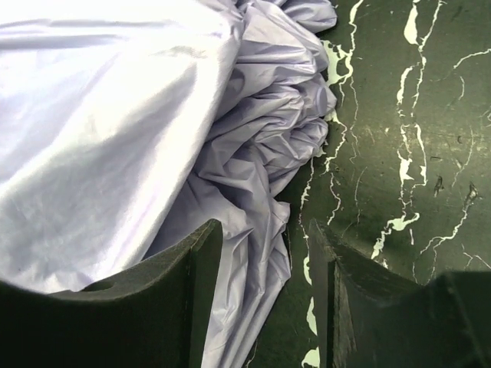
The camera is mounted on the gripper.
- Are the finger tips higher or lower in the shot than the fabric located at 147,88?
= lower
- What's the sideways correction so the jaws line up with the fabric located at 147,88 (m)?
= left by 0.048
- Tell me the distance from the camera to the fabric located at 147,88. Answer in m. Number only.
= 0.141
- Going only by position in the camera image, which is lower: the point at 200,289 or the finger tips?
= the point at 200,289
